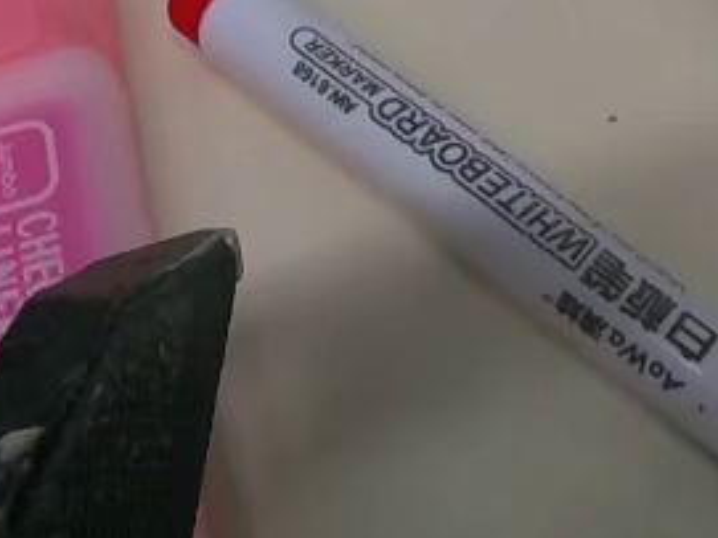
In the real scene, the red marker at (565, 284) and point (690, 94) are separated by 1.5 inches, point to point.
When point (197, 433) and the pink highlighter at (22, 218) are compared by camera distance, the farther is the pink highlighter at (22, 218).
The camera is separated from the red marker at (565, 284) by 4.6 inches.
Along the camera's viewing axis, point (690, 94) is 5.3 inches out.
